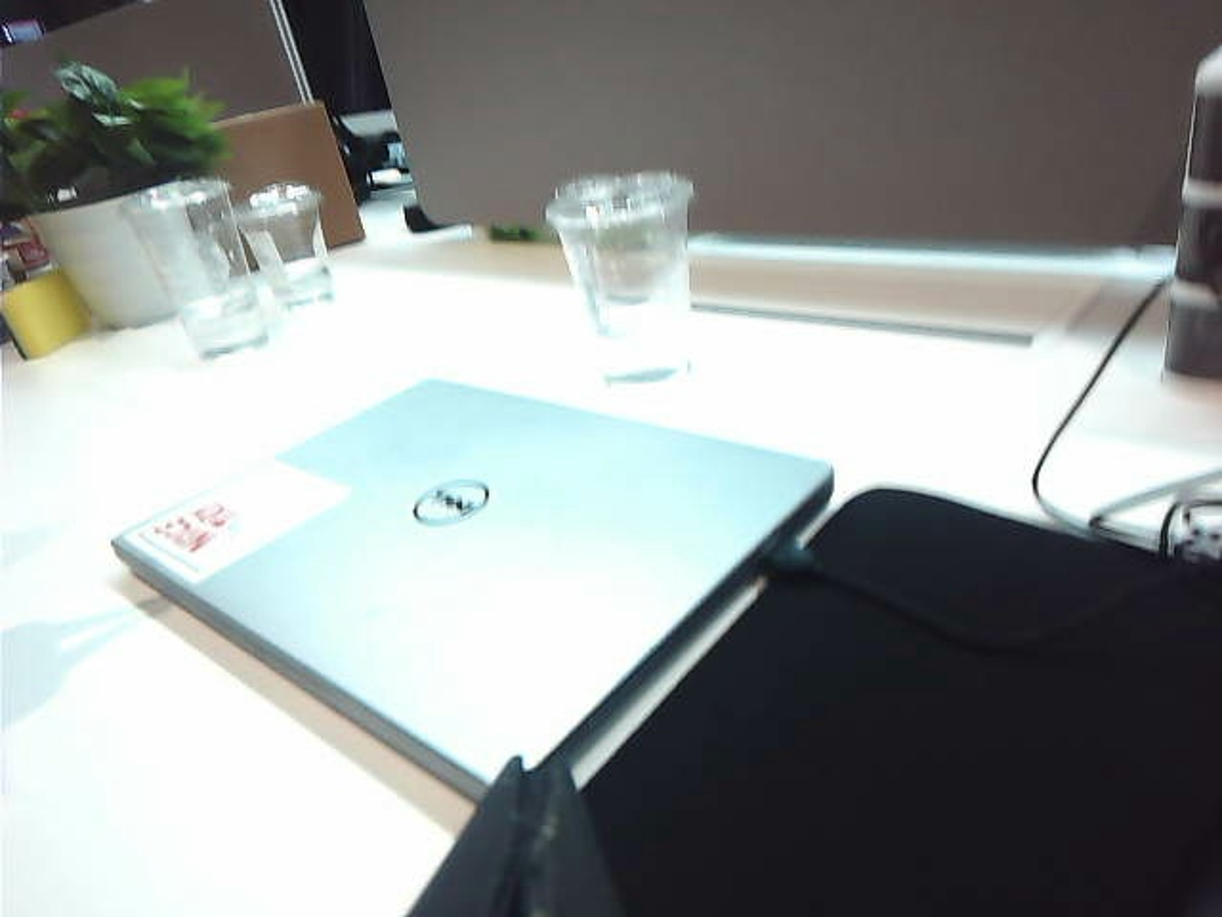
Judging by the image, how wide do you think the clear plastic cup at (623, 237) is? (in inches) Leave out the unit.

2.9

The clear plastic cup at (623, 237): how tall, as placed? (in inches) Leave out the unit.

4.9

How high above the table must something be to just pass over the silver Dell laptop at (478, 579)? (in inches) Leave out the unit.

0.8

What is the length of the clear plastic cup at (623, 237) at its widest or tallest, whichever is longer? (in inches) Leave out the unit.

5.2

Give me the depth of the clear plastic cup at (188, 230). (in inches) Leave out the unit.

30.0

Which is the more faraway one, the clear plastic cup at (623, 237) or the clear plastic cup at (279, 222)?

clear plastic cup at (279, 222)

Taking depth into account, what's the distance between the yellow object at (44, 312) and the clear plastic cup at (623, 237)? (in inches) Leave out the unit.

29.0

